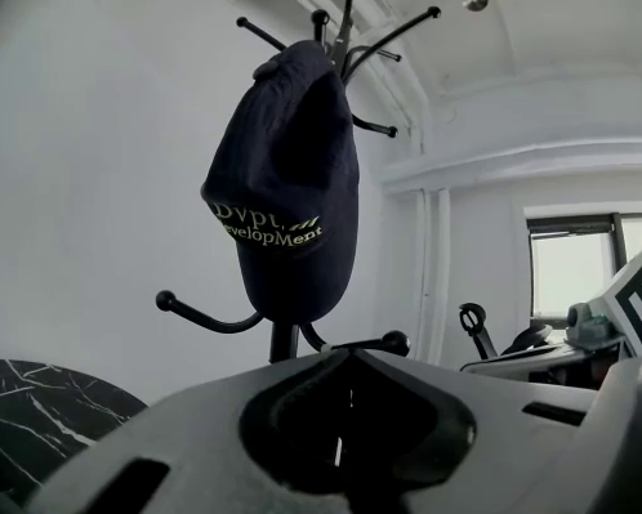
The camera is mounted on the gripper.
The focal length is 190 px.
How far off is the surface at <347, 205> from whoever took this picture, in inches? 6.1 in
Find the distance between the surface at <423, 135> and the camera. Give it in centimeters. 142.9 cm
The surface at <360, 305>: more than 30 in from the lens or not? yes
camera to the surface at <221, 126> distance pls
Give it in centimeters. 71.4 cm
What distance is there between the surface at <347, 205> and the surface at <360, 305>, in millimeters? 1315 mm
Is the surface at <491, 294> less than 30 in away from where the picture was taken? no
